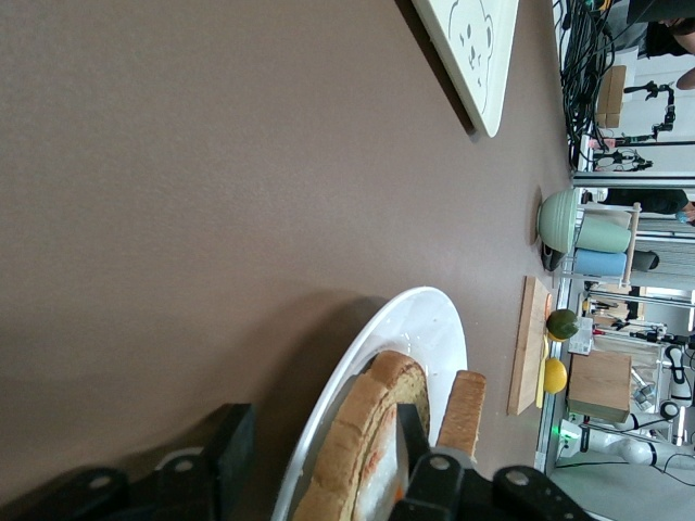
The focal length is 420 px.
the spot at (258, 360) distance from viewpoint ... 16.3 centimetres
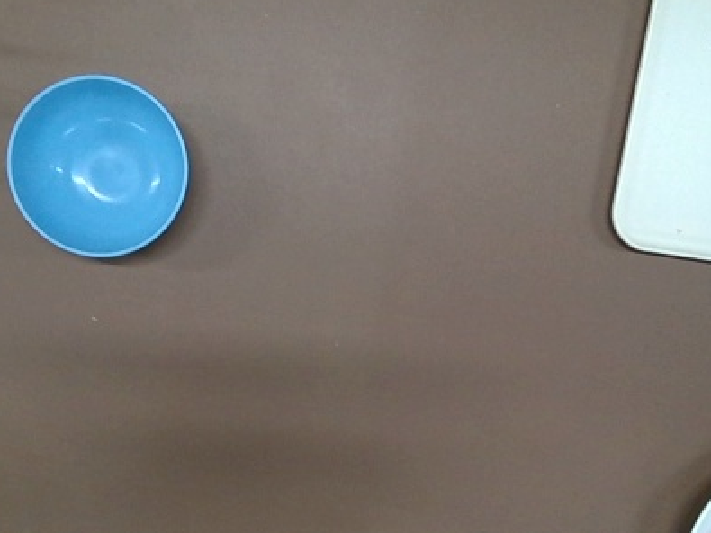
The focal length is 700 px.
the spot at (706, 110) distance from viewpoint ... 61.4 centimetres
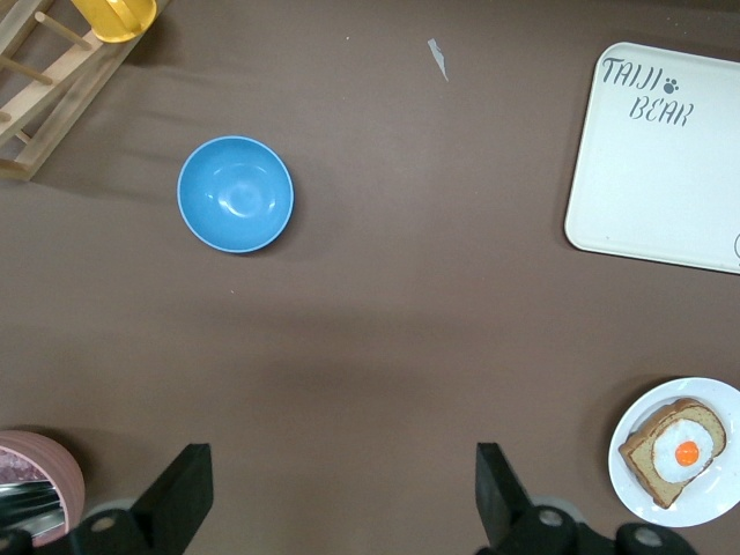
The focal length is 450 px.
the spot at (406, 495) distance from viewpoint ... 64.2 centimetres
